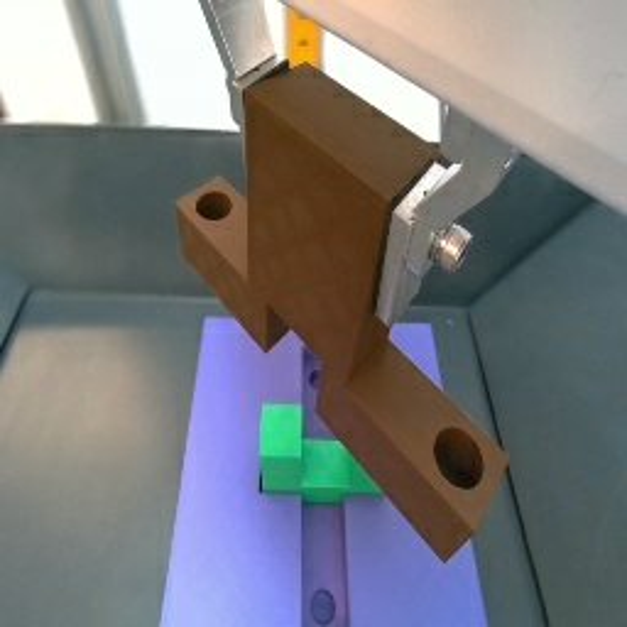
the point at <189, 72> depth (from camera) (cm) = 41.2
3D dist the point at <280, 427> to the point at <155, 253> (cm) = 24.7
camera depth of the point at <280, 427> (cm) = 27.4
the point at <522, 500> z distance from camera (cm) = 35.5
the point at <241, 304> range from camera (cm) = 19.3
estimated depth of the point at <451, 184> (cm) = 9.8
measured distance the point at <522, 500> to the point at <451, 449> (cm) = 25.9
